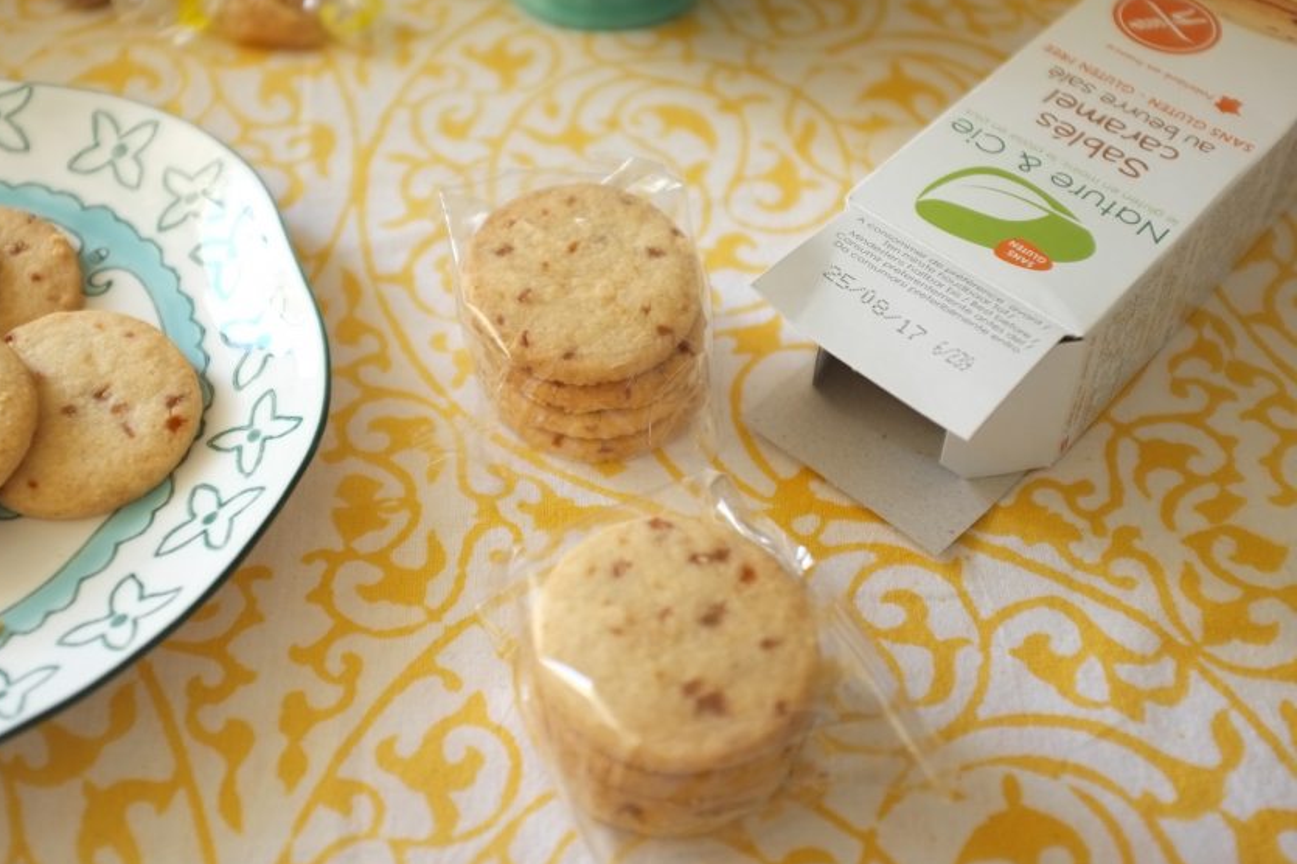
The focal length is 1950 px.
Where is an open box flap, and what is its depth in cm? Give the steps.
Position in the image: (909, 322)
Edge pixels: (785, 258), (1021, 378)
Size in the image = sqrt((1021 - 785)^2 + (378 - 258)^2) = 265 px
True size ≈ 5.4 cm
Depth = focal length * true size / size in the image = 1950 * 5.4 / 265 = 39.7 cm
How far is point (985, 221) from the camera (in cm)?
41.2
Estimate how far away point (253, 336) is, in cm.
43.4
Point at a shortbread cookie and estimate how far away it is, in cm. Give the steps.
Position in the image: (674, 647)
Edge pixels: (533, 609), (814, 682)
Size in the image = sqrt((814 - 533)^2 + (682 - 609)^2) = 290 px
True size ≈ 5.3 cm
Depth = focal length * true size / size in the image = 1950 * 5.3 / 290 = 35.6 cm
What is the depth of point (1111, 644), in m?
0.396
